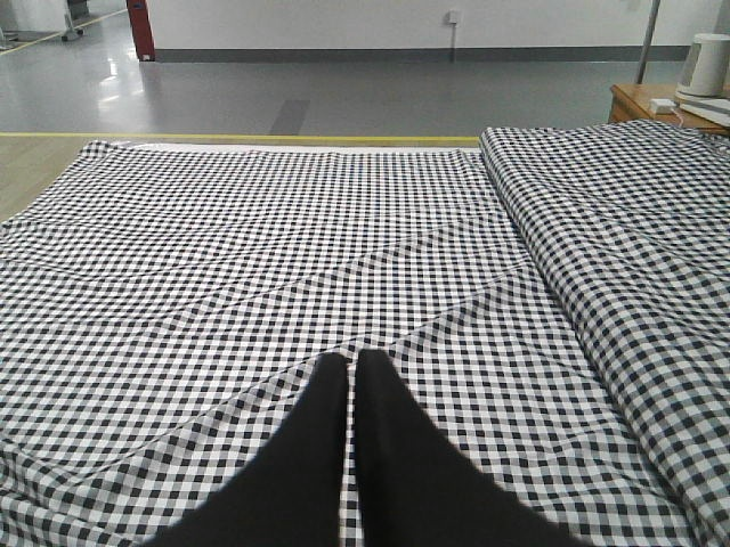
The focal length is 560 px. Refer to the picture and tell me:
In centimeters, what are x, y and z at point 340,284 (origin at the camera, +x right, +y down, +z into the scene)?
(-2.1, 5.5, 93.9)

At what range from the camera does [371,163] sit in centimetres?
140.9

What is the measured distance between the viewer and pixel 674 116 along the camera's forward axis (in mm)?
1648

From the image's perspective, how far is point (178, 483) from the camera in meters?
0.608

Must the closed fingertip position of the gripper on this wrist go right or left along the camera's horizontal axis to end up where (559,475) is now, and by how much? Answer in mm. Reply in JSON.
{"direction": "right", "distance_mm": 221}

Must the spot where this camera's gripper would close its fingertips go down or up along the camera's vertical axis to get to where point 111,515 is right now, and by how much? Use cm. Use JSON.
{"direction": "down", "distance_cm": 23.8}

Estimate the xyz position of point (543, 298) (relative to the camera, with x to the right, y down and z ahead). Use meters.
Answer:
(0.301, 0.074, 0.896)

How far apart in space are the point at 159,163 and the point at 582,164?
0.993 m

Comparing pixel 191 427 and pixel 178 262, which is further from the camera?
pixel 178 262

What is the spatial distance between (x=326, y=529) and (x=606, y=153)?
1280mm

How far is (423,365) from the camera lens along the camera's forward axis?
768 millimetres

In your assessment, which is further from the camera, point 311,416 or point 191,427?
point 191,427

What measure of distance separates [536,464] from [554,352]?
19.8 centimetres

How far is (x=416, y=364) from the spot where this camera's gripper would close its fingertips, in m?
0.667

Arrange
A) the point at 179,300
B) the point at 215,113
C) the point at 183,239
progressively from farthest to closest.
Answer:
1. the point at 215,113
2. the point at 183,239
3. the point at 179,300

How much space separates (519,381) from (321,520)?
0.724 m

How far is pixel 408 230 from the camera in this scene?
109.7 cm

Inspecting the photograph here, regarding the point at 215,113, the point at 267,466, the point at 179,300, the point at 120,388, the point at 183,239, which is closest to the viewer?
the point at 267,466

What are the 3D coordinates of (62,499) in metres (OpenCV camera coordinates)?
(-0.294, 0.251, 0.576)

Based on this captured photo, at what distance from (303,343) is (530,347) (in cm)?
31.9

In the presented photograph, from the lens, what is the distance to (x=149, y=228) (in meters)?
1.122

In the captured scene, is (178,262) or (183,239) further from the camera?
(183,239)

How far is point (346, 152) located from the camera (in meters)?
1.483

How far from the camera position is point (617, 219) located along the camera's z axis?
0.961 metres

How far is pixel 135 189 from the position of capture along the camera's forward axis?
1.284 meters

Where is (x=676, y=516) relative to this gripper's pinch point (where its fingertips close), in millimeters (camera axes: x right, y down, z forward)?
(317, 230, 437)

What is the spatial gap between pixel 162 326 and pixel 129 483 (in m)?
0.284
